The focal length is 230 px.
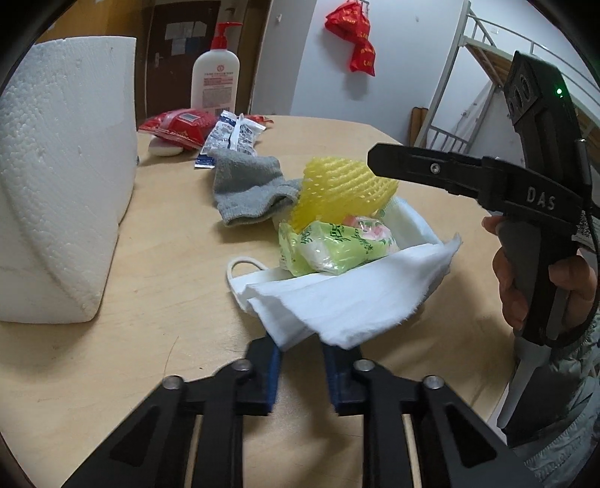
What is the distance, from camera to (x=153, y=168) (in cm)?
22.2

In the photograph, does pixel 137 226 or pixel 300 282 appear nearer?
pixel 300 282

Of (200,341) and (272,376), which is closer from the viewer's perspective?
(272,376)

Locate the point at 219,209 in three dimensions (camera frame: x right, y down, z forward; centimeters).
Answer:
(-6.1, -3.9, 16.3)

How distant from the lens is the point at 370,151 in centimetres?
10.9

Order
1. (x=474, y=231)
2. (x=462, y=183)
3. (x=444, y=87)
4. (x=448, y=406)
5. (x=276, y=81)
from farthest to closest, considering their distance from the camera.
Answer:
(x=276, y=81)
(x=444, y=87)
(x=474, y=231)
(x=462, y=183)
(x=448, y=406)

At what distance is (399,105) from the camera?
65.88 inches

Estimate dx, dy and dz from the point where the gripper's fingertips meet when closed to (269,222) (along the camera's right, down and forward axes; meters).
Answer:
(-0.026, -0.067, 0.060)

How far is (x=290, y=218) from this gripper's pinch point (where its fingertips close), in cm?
7.2

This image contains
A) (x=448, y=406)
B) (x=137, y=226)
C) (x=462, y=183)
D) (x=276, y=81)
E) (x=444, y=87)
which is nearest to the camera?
(x=448, y=406)

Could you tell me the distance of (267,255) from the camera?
16.7 centimetres

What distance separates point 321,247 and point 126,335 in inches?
4.96

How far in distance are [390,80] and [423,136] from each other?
74.5 cm

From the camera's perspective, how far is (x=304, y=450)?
86 millimetres

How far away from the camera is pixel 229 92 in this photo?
0.294 metres

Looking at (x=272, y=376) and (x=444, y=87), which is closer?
(x=272, y=376)

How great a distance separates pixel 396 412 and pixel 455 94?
104.31 inches

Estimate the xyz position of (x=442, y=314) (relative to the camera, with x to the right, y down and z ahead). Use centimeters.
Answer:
(11.5, 4.4, 16.0)

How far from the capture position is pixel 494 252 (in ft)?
0.839

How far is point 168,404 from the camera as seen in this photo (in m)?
0.053

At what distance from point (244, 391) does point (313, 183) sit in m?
0.120

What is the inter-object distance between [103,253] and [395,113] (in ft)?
7.823

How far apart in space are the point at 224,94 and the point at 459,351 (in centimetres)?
45.1

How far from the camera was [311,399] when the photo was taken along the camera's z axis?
106 mm

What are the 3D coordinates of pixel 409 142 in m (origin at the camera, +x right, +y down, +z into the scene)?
(1.177, -1.292, 2.084)

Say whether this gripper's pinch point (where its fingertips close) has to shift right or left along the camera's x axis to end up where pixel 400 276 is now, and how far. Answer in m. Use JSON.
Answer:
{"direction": "right", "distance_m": 0.047}

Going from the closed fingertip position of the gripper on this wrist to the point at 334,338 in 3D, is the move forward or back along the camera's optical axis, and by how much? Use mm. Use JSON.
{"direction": "back", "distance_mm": 47}
